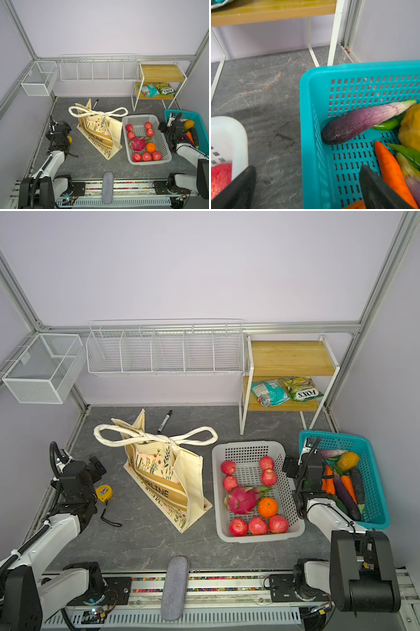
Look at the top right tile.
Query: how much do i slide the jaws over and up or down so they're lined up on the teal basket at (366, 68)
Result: Right 92 mm and up 49 mm.
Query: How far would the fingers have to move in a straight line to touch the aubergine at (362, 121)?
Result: 145 mm.
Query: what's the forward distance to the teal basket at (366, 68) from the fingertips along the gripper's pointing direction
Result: 125 mm.
